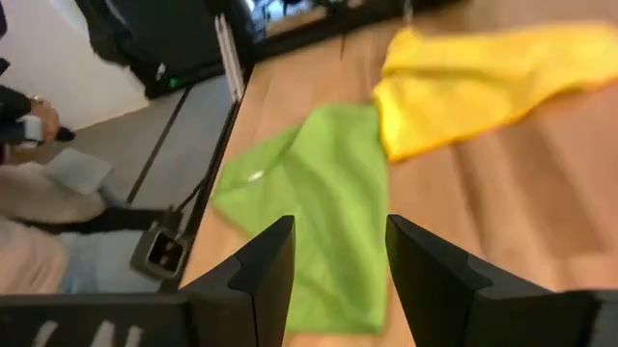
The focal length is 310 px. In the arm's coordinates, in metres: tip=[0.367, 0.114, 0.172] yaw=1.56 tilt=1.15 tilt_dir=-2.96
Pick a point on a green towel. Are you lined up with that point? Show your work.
Green towel: pixel (310, 176)
Spot straight below the gripper: below the image
Gap right in the image ≈ -0.080 m
Gap up in the image ≈ 0.190 m
Image right, in the arm's axes = (cos(yaw), sin(yaw)) = (cos(1.56), sin(1.56)) = (0.011, 1.000)
Image up, in the arm's axes = (-sin(yaw), cos(yaw)) = (-1.000, 0.011)
Move = gap right × image right + gap up × image up = -0.080 × (0.011, 1.000) + 0.190 × (-1.000, 0.011) = (-0.191, -0.078) m
New position = tip + move = (0.367, 0.114) + (-0.191, -0.078) = (0.176, 0.036) m
Length of the move = √((-0.191)² + (-0.078)²) = 0.206 m
Lined up (within 0.02 m)? 0.206 ≥ 0.02, so no
